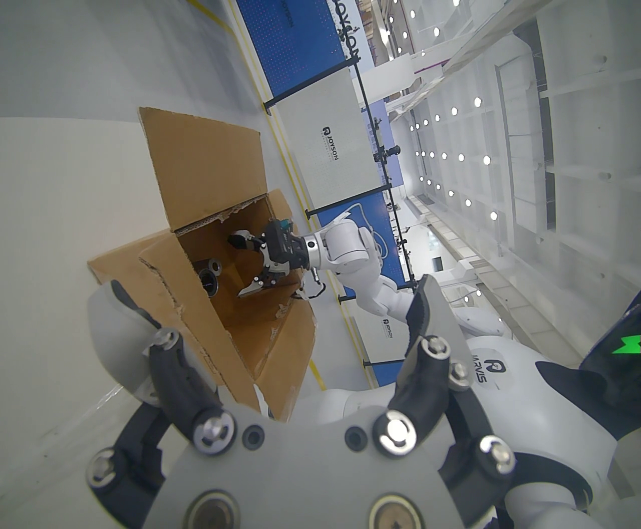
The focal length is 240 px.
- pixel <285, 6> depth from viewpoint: 230 centimeters
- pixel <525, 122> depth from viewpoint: 420 centimeters
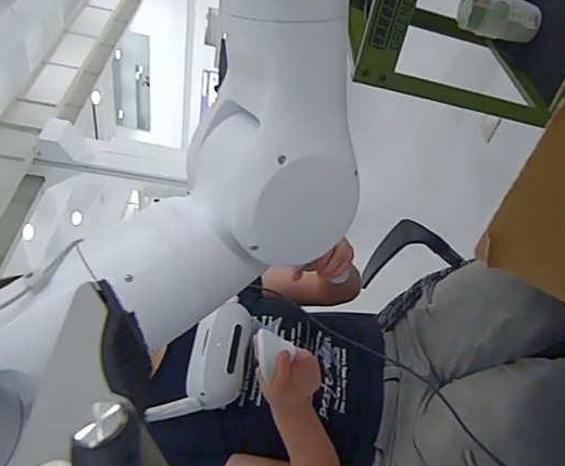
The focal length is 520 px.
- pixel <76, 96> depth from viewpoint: 599 centimeters
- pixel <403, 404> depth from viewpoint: 82 centimeters
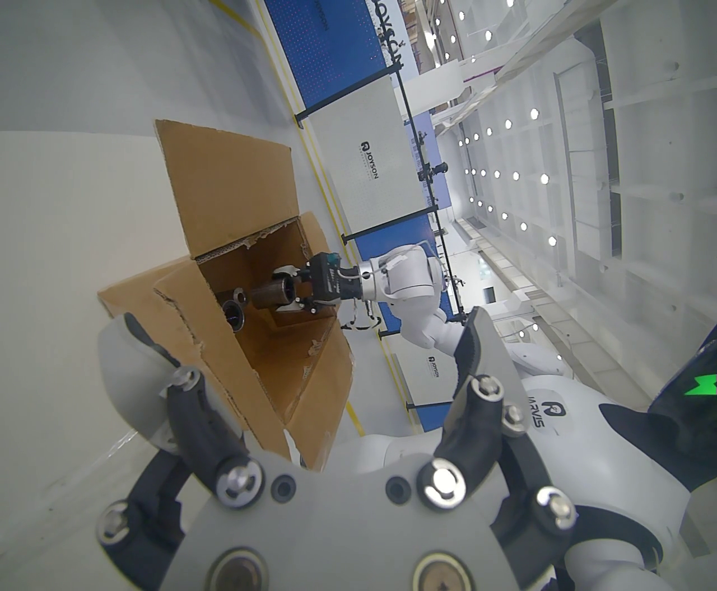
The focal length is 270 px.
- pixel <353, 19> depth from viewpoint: 231 centimeters
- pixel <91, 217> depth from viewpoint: 31 centimeters
